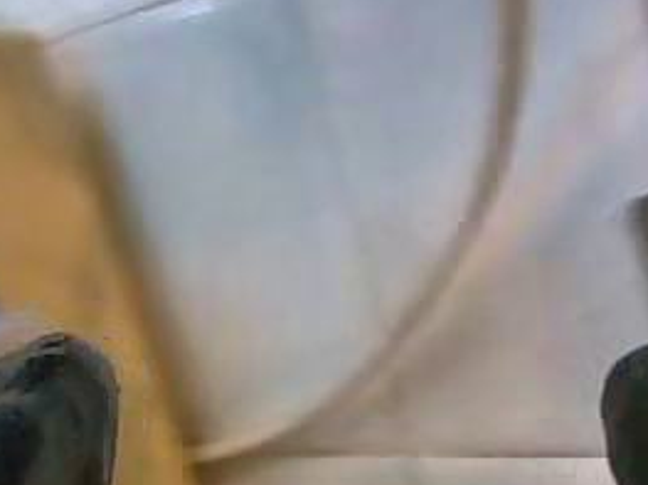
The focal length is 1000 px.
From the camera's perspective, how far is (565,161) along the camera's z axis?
397 millimetres

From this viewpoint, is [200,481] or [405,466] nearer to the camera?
[405,466]

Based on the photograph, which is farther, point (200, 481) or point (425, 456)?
point (200, 481)

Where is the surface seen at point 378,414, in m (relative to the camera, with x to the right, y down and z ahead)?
(0.027, 0.086, 0.482)

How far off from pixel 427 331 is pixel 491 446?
62 mm

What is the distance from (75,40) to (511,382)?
0.933 ft

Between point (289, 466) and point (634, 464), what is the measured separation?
0.438 meters

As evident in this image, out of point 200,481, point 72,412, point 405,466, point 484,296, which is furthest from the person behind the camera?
point 200,481

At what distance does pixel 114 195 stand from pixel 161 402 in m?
0.114

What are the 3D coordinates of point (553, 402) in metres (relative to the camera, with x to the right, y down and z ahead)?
(0.101, 0.071, 0.431)

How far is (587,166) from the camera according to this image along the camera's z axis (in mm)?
393

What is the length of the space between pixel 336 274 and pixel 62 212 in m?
0.133

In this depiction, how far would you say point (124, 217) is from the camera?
532 millimetres

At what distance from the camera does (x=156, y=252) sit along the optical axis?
52.7 centimetres

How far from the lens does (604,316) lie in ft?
1.334

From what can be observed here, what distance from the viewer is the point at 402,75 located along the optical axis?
0.427 m

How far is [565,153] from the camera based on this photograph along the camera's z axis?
0.396 metres

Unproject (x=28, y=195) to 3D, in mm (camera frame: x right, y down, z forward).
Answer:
(-134, -21, 447)

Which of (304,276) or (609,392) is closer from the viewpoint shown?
(609,392)

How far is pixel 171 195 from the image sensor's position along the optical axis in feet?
1.677

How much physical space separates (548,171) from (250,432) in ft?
0.726

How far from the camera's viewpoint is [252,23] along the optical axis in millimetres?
462

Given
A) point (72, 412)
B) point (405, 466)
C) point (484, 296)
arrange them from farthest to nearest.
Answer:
point (405, 466), point (484, 296), point (72, 412)
